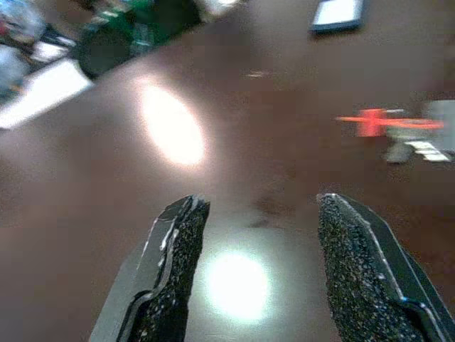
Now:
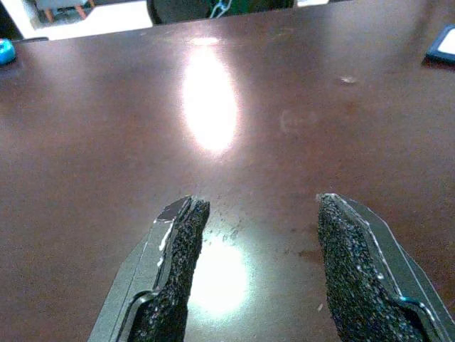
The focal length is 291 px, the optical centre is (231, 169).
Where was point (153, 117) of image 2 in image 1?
[121, 162]
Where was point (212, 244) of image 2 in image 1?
hidden
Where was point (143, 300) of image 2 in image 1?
on the gripper
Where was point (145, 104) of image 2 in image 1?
[110, 153]
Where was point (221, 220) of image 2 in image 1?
hidden
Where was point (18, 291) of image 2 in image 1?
out of view
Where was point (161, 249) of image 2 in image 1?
on the gripper
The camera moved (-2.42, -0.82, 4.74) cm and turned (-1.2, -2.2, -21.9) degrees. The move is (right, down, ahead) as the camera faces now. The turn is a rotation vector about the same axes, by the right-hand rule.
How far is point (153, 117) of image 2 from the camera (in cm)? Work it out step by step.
In image 1: (121, 162)
Lens distortion: small
Corrected for the turn = (121, 162) rotated by (1.2, 2.2, 21.9) degrees = (145, 118)
Shift in x = 145 - 153 = -8 px, too small to triangulate
Estimated depth ≈ 34.3 cm
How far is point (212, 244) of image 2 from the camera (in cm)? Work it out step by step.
In image 1: hidden, so can't triangulate
Estimated depth ≈ 21.4 cm
